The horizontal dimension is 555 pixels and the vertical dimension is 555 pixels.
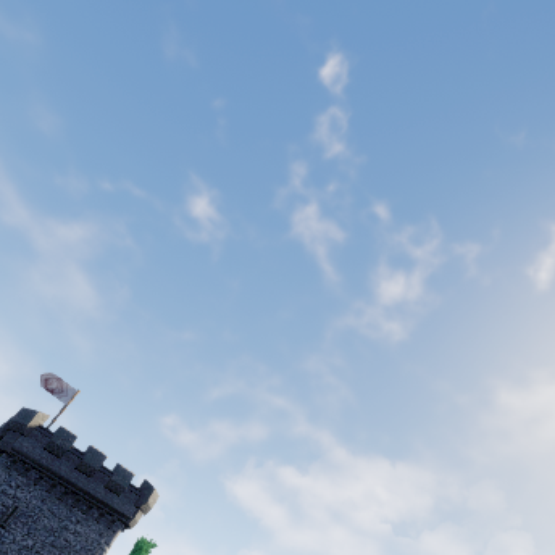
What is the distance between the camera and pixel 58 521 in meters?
36.9

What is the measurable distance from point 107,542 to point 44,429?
9.39 metres

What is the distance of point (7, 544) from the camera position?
1367 inches

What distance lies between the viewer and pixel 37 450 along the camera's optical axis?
37997mm

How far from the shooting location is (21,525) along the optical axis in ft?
117

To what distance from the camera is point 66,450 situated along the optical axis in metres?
38.6

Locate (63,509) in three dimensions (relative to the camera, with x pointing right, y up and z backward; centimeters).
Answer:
(-1480, -1687, -3751)

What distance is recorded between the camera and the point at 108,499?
3898 centimetres

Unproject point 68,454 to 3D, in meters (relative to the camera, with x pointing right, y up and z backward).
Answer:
(-14.80, -13.37, -39.01)

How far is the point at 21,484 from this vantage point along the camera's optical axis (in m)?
36.8

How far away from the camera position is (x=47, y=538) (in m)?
36.1

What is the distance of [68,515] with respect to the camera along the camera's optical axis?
37.5 metres

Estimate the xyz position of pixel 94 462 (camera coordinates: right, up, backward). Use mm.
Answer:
(-13153, -14134, -39196)
